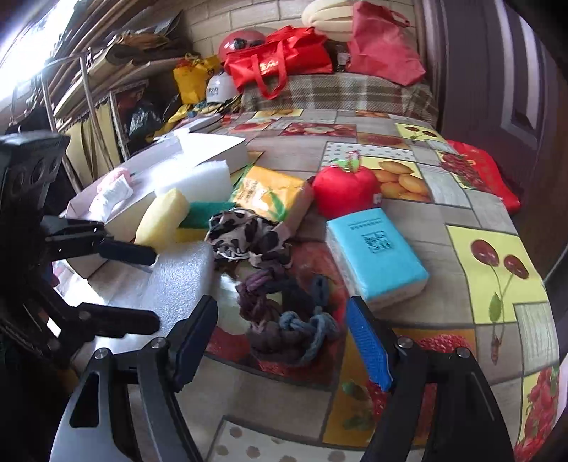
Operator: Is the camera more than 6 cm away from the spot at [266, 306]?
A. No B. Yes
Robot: B. Yes
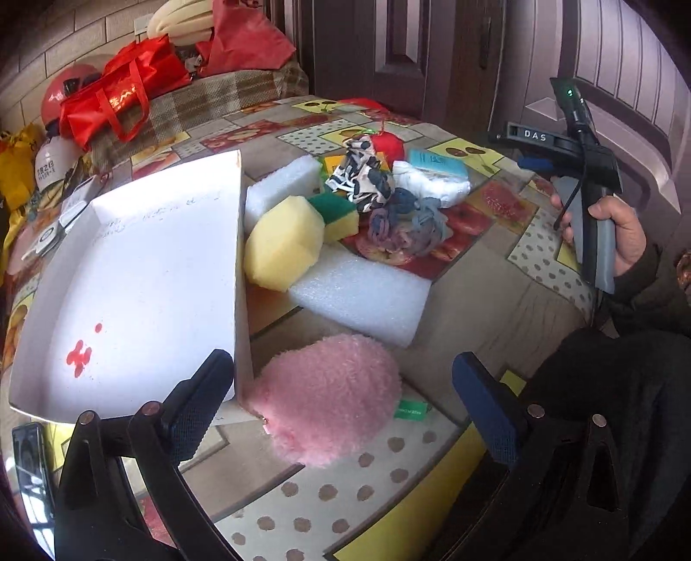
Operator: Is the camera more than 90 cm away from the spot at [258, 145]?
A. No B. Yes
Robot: A. No
